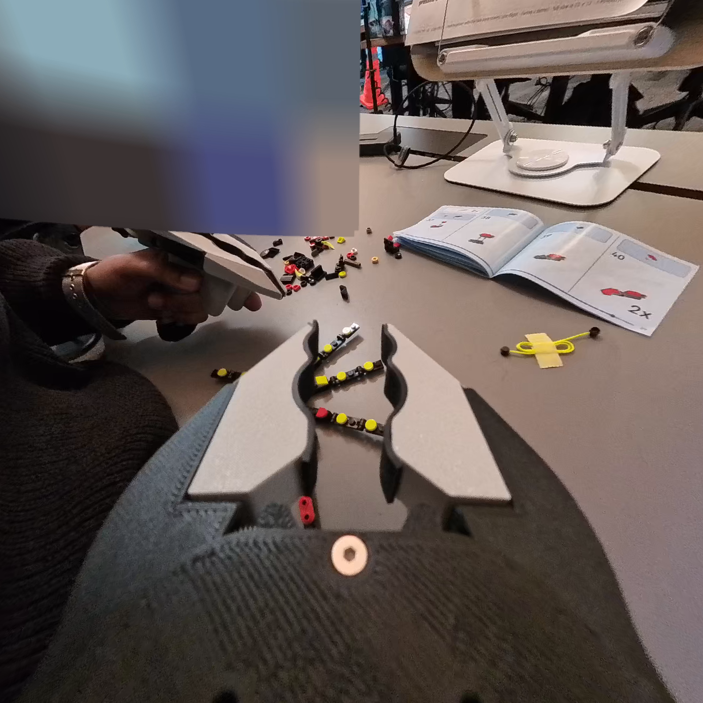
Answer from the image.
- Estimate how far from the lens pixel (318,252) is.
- around 0.390 m
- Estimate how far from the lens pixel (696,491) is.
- around 0.158 m
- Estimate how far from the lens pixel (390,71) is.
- around 2.076 m
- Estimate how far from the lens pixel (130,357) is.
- around 0.337 m
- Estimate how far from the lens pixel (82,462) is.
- around 0.183 m
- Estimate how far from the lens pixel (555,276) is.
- around 0.261 m
